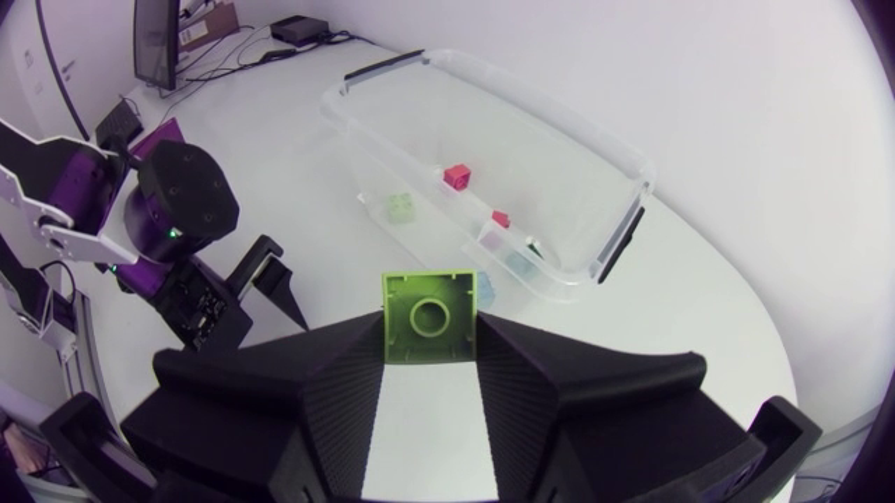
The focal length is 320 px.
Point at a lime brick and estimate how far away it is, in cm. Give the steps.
Location: (430, 310)
Edge pixels: (428, 272), (431, 362)
Size in pixels = sqrt((431 - 428)^2 + (362 - 272)^2) = 90 px
Actual size: about 2.9 cm
Distance from the camera = focal length * actual size / size in pixels = 320 * 2.9 / 90 = 10.3 cm
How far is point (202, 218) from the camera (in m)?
0.153
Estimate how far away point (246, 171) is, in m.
0.456
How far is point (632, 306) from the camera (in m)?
0.347
